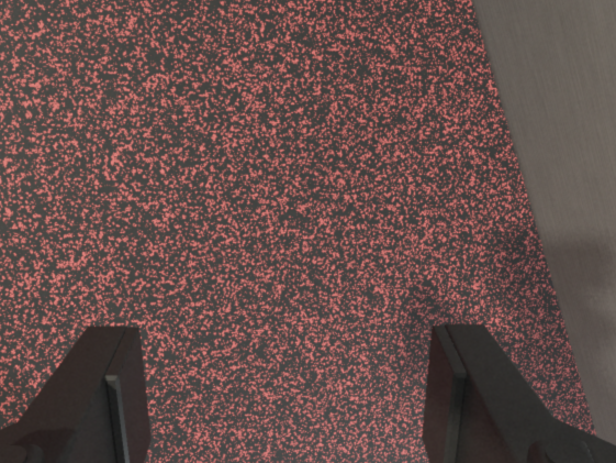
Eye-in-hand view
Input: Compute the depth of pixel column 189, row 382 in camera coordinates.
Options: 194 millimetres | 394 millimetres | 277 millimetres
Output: 394 millimetres
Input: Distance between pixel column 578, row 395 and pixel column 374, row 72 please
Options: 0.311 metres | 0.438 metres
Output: 0.311 metres
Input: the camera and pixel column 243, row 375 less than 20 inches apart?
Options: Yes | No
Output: Yes
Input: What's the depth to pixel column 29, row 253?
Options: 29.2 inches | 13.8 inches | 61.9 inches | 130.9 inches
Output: 13.8 inches
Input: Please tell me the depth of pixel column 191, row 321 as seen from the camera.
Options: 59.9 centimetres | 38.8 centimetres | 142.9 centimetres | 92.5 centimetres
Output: 38.8 centimetres
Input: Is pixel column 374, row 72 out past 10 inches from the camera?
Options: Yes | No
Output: Yes
